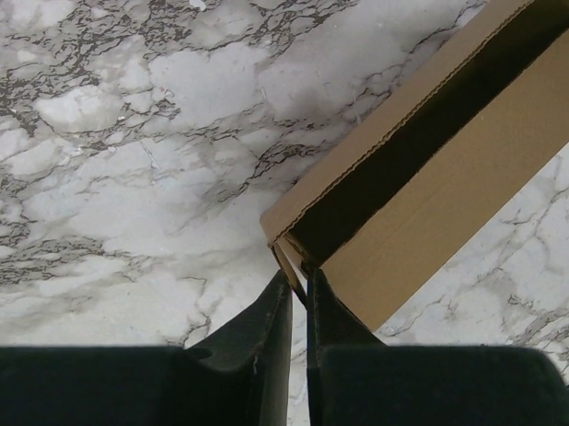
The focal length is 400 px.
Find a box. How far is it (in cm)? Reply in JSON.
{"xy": [390, 202], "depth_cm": 16.7}
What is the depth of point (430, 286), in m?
0.306
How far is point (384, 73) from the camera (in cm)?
25.3
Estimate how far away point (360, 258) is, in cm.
17.0
